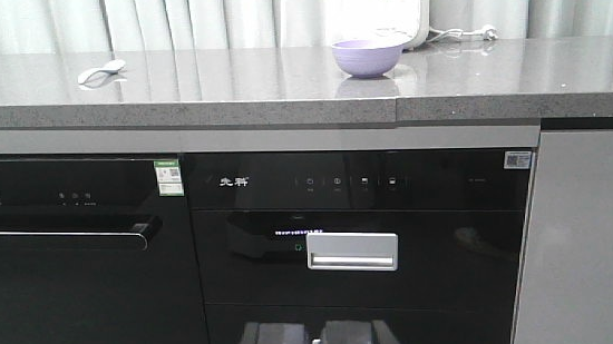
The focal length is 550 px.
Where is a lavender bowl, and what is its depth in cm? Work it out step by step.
Location: (362, 58)
Opposite edges: (334, 59), (398, 59)
Size in pixels = 398 - 334 = 64 px
Real size ≈ 11.5 cm
Distance from the camera = focal length * real size / size in pixels = 550 * 11.5 / 64 = 98.8 cm
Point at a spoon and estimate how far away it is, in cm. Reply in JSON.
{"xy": [119, 64], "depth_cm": 121.3}
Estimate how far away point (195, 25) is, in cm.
149.0
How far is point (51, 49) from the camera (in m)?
1.59
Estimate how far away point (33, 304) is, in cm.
112.4
